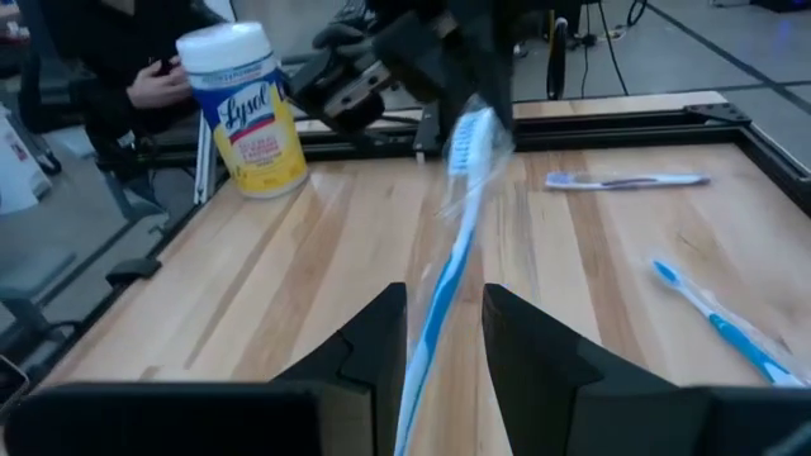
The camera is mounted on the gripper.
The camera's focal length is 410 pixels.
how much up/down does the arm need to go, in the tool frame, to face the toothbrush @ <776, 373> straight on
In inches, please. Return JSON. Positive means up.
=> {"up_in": -5.4}
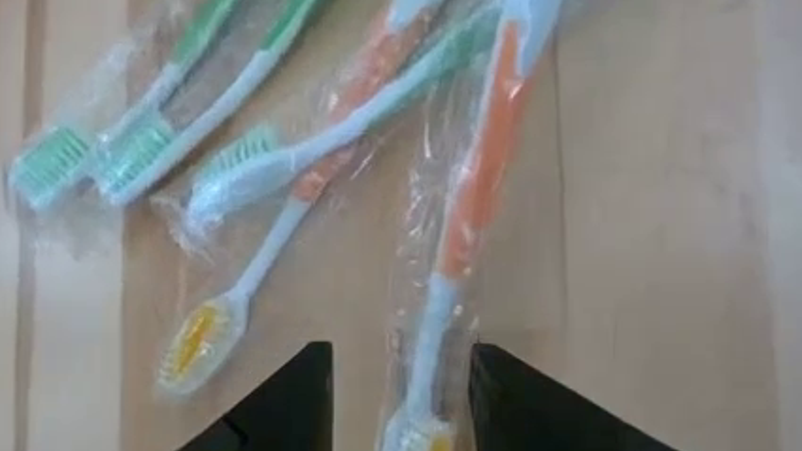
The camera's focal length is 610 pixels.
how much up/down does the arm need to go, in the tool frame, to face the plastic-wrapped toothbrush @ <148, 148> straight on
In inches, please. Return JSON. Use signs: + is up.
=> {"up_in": 0.9}
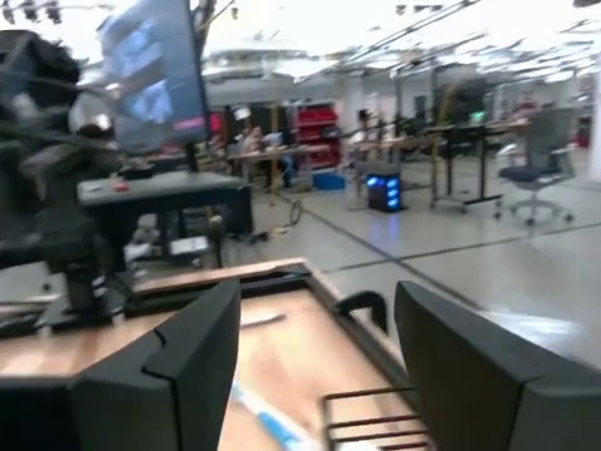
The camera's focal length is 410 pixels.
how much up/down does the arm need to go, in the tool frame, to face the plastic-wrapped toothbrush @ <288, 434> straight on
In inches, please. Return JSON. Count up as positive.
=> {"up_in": -9.9}
